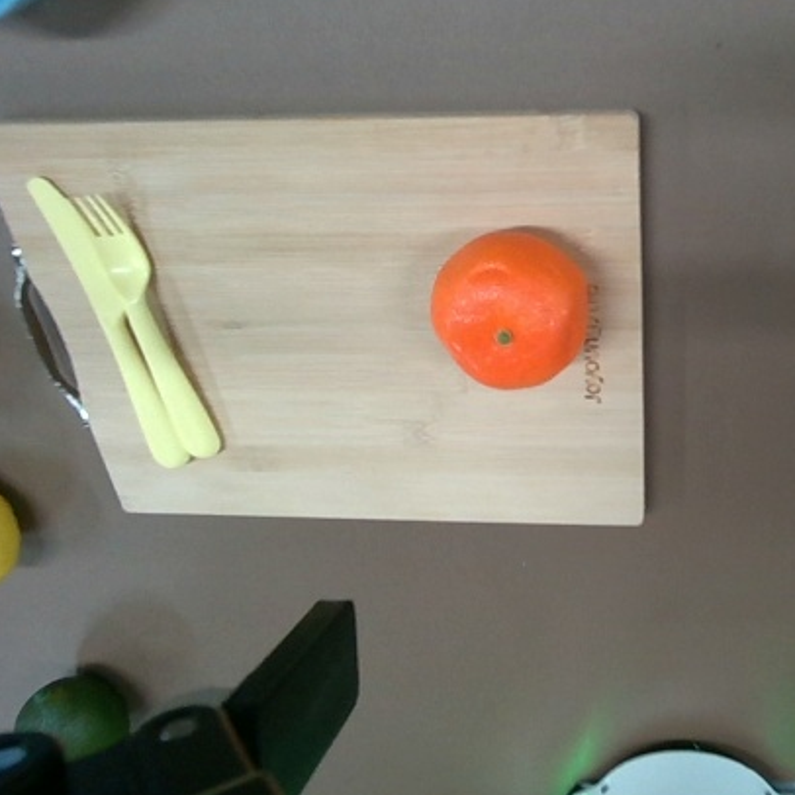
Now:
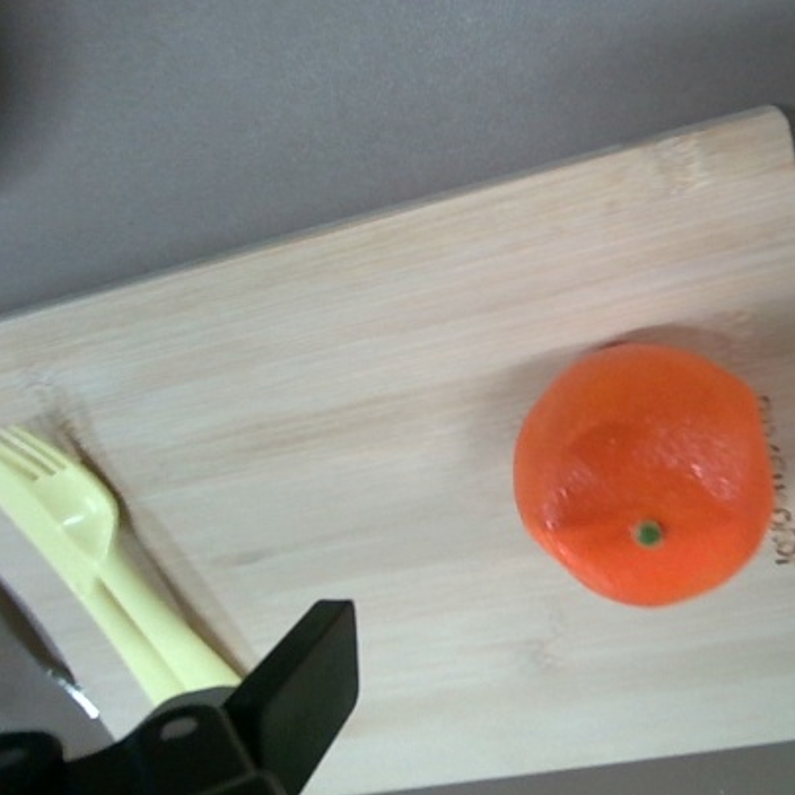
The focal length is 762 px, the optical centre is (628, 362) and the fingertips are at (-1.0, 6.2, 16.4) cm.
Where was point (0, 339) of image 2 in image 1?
[98, 135]
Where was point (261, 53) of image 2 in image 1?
out of view
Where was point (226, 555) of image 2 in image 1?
[218, 319]
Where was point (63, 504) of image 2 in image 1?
[114, 257]
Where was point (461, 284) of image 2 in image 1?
[422, 172]
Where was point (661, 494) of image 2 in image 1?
[516, 316]
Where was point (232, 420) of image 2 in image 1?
[248, 226]
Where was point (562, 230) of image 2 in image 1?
[493, 154]
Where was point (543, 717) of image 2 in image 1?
[413, 478]
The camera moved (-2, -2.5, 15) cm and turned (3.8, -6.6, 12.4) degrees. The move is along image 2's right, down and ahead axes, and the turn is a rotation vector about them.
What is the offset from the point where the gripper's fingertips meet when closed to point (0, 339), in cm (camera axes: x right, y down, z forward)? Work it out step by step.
Match in image 1: (98, 135)
Lens distortion: small
Without the rotation = (98, 135) rotated by (-3.8, 6.6, -12.4) degrees = (197, 302)
Parallax in x = 197 - 0 = 197 px
Pixels from centre = 197 - 628 = -431 px
Depth = (focal length · move right - pixels from centre · move ahead) / parallax = (762 · (-2) - (-431) · 15) / 197 = (-1524 - (-6465)) / 197 = 4941 / 197 = 25.1 cm
Right of the camera ≈ -20.9 cm
Down from the camera ≈ -0.8 cm
From the fingertips = (right, down, depth) - fingertips = (-20.9, -0.8, 25.1) - (-1.0, 6.2, 16.4) = (-19.9, -7.0, 8.7) cm
If I closed now, would that point be between the fingertips? no
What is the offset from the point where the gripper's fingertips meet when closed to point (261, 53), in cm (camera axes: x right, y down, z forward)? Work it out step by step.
Match in image 1: out of view, so can't triangulate
Depth ≈ 22.3 cm
Right of the camera ≈ -10.9 cm
Down from the camera ≈ -9.2 cm
From the fingertips = (right, down, depth) - fingertips = (-10.9, -9.2, 22.3) - (-1.0, 6.2, 16.4) = (-9.9, -15.4, 5.9) cm
If I closed now, would that point be between the fingertips? no
